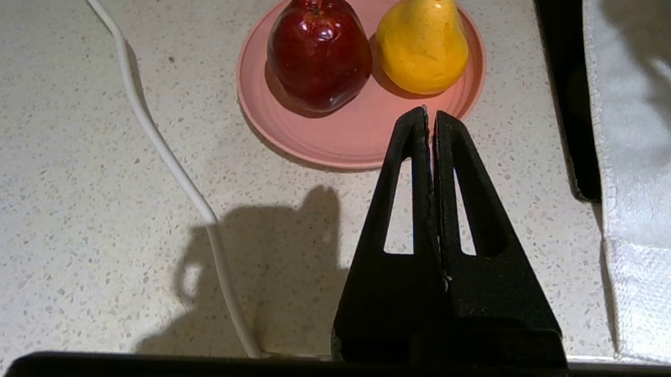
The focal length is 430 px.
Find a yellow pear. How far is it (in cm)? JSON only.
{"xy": [422, 42], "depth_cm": 31.2}
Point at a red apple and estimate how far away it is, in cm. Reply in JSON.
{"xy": [319, 52], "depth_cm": 28.0}
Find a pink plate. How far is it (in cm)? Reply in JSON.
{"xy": [355, 132], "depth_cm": 33.2}
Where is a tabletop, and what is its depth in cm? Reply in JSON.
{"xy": [77, 178], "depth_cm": 32.4}
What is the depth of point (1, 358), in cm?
26.4
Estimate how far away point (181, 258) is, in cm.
29.0
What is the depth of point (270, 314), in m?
0.271
